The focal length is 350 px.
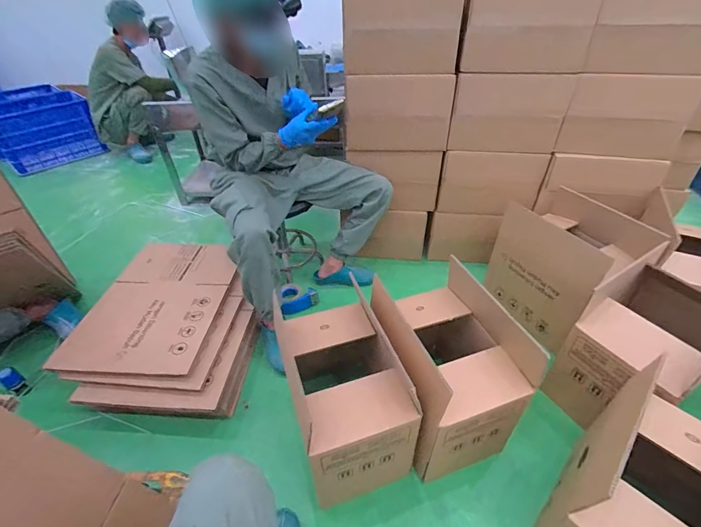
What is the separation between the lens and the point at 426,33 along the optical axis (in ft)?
3.68

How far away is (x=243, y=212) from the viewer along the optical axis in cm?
98.9

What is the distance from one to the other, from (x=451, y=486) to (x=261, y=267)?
0.79m

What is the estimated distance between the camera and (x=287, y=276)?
4.702 feet

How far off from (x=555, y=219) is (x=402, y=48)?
30.93 inches

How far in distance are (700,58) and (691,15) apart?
0.13 meters

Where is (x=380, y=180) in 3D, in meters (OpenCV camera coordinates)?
(0.109, -0.299, 1.276)

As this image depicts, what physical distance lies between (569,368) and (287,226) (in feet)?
3.76

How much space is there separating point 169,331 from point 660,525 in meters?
1.21

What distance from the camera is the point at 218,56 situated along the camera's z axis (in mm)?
1001

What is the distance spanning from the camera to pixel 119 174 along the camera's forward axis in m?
2.34

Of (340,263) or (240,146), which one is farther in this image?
(340,263)

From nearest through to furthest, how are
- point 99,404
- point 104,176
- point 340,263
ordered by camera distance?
point 99,404 → point 340,263 → point 104,176

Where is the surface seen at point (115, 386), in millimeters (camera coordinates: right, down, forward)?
(-651, 339, 973)

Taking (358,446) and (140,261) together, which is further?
(140,261)

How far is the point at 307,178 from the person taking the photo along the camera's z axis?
4.137ft

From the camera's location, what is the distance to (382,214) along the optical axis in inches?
53.91

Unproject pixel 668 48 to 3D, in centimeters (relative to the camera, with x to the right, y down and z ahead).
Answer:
(97.0, -65.4, 107.1)

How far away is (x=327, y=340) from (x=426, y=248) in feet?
2.64

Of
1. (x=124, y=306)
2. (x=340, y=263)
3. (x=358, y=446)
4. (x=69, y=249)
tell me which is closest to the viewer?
(x=358, y=446)

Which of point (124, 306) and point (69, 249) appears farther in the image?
point (69, 249)

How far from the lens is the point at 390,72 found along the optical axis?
119.9 centimetres

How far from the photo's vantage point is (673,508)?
0.89 meters
